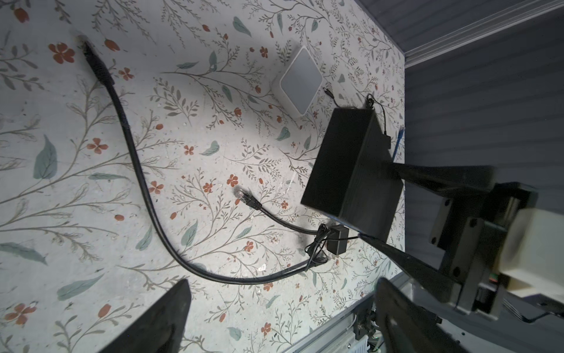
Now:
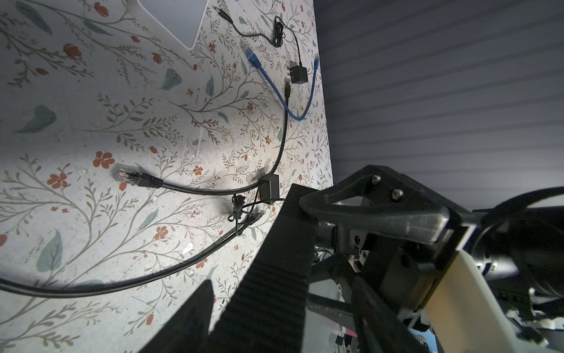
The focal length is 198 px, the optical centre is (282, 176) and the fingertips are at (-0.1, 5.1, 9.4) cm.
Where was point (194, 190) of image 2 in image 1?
[279, 219]
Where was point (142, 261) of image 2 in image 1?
[231, 263]
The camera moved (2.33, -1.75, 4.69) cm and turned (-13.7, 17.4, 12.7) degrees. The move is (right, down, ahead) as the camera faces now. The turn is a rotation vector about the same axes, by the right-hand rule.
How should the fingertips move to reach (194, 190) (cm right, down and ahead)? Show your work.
In image 1: (279, 219)
Lens distortion: small
Corrected for the turn = (279, 219) rotated by (13.7, -17.4, -12.7) degrees = (222, 178)
Disparity in x = 222 - 194 = 28 px
Pixels from centre = 222 - 282 = -60 px
Depth = (focal length * move right - pixels from centre * move ahead) / disparity = (198 * 2.33 - (-60) * 4.69) / 28 = (461.34 - (-281.4)) / 28 = 742.74 / 28 = 26.5 cm
Right of the camera ≈ -11.8 cm
Down from the camera ≈ 1.7 cm
From the fingertips = (right, down, depth) - fingertips = (-11.8, 1.7, 26.5) - (-0.1, 5.1, 9.4) = (-11.7, -3.4, 17.1) cm
Is that point where the fingertips would close? no
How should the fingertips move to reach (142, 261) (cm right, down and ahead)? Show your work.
In image 1: (231, 263)
Lens distortion: small
Corrected for the turn = (231, 263) rotated by (13.7, -17.4, -12.7) degrees = (184, 233)
Disparity in x = 184 - 142 = 42 px
Pixels from centre = 184 - 282 = -98 px
Depth = (focal length * move right - pixels from centre * move ahead) / disparity = (198 * 2.33 - (-98) * 4.69) / 42 = (461.34 - (-459.62)) / 42 = 920.96 / 42 = 21.9 cm
Right of the camera ≈ -15.5 cm
Down from the camera ≈ 8.7 cm
From the fingertips = (right, down, depth) - fingertips = (-15.5, 8.7, 21.9) - (-0.1, 5.1, 9.4) = (-15.4, 3.6, 12.5) cm
Is that point where the fingertips would close? no
